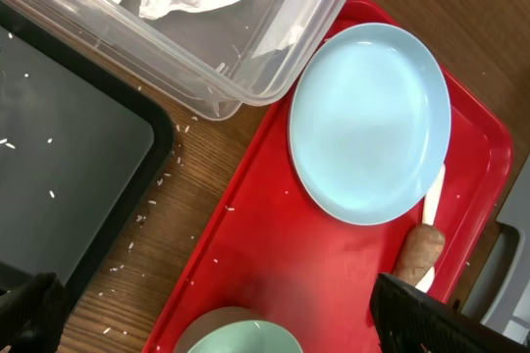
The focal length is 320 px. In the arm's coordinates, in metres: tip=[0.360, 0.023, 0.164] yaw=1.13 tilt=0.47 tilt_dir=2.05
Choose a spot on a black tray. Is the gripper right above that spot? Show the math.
Black tray: at (90, 127)
Going straight down, the gripper lands at: (155, 200)
Offset right in the image ≈ -0.049 m
Offset up in the image ≈ 0.057 m
Image right, in the arm's axes = (cos(yaw), sin(yaw)) = (cos(1.13), sin(1.13)) = (0.427, 0.904)
Image up, in the arm's axes = (-sin(yaw), cos(yaw)) = (-0.904, 0.427)
Move = offset right × image right + offset up × image up = -0.049 × (0.427, 0.904) + 0.057 × (-0.904, 0.427) = (-0.072, -0.020) m
Goal = tip + move = (0.360, 0.023) + (-0.072, -0.020) = (0.288, 0.003) m
Length of the move = √((-0.072)² + (-0.020)²) = 0.075 m
Lined up (within 0.02 m)? 0.075 ≥ 0.02, so no
